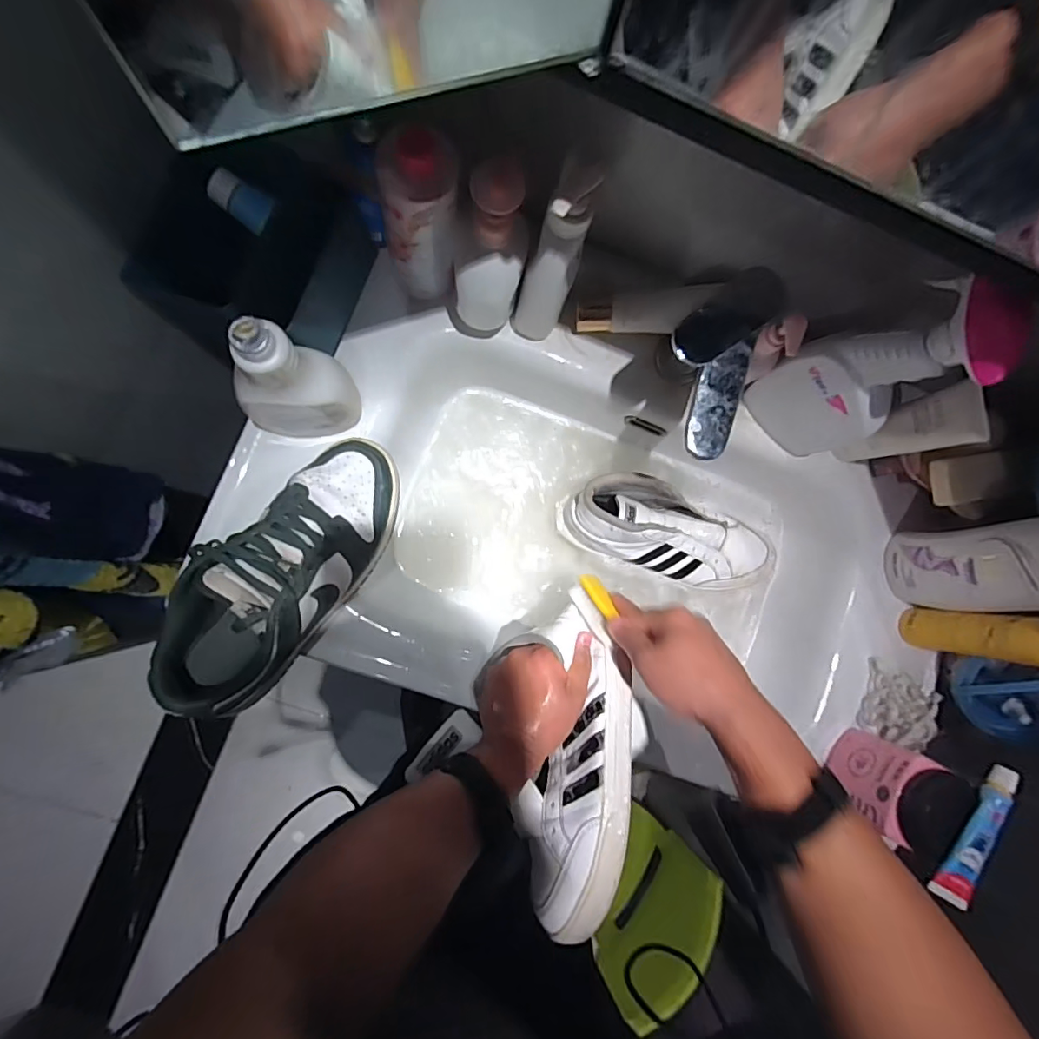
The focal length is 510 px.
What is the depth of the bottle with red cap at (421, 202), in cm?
47.6
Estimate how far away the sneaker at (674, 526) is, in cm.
62.3
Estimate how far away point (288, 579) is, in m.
0.40
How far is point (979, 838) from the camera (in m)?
0.43
